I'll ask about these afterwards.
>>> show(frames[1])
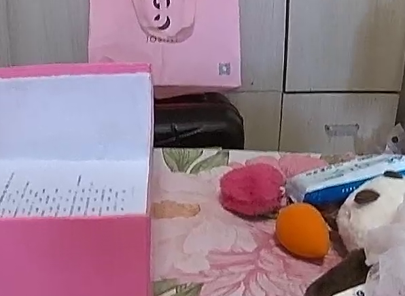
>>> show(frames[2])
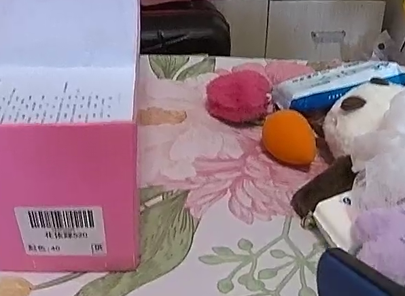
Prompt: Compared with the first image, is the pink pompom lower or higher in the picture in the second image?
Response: higher

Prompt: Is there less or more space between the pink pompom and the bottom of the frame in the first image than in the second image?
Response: less

